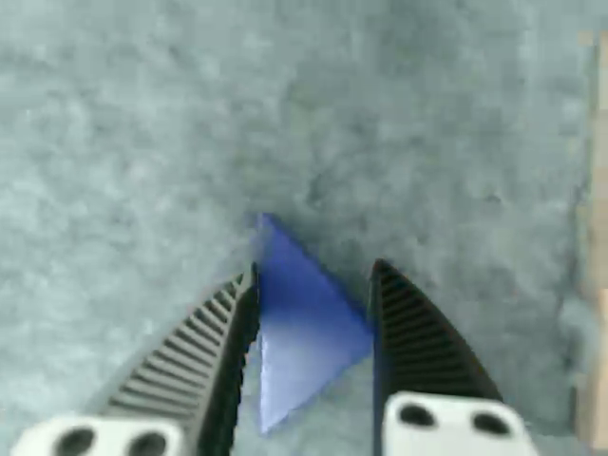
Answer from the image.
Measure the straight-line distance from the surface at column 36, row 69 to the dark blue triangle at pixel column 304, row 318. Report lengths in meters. roughly 0.096 meters
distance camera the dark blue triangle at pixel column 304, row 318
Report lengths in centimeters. roughly 11.7 centimeters
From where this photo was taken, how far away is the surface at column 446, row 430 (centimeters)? roughly 7.1 centimeters
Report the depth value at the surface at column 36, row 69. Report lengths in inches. roughly 4.4 inches
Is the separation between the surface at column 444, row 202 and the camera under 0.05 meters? no
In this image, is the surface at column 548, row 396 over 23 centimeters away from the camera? no
